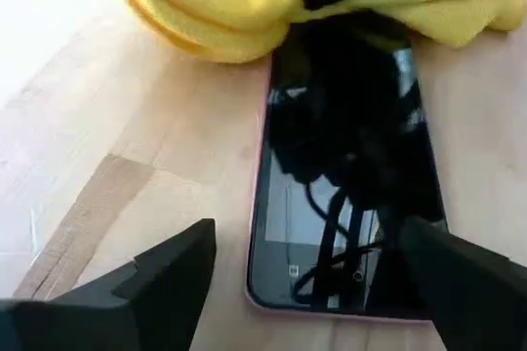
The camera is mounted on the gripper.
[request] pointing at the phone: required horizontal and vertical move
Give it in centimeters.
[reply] 1.5 right / 1.5 up
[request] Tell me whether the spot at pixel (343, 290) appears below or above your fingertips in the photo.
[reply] below
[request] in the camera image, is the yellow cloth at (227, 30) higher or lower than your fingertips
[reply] higher
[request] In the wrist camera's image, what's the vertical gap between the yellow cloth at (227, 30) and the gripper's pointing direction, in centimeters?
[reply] 6.8 up
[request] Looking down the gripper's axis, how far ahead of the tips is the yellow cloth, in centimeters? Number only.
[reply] 4.5
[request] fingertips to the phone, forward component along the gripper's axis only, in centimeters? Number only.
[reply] 1.8
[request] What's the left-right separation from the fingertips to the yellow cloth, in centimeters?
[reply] 3.2 left
